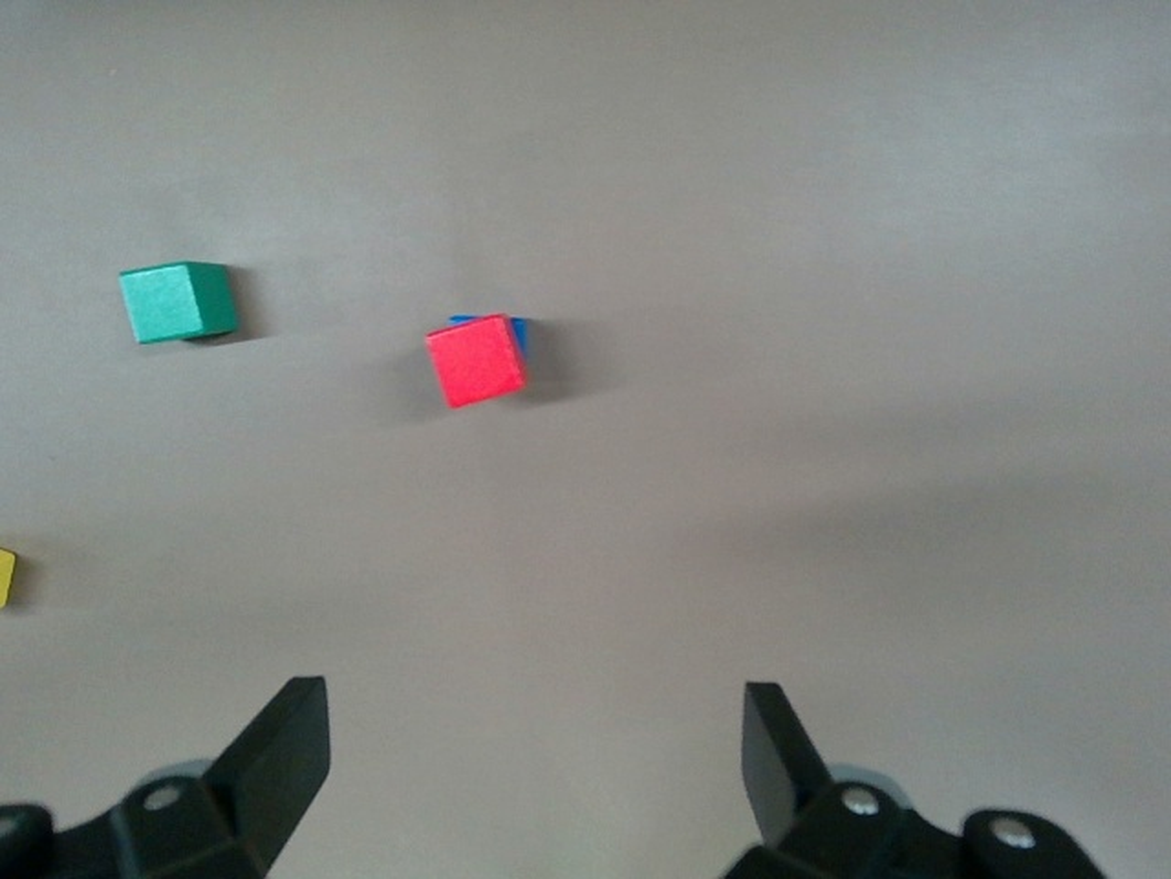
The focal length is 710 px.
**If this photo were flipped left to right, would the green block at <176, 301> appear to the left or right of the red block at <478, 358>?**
right

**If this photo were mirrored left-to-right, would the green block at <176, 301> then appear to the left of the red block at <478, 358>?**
no

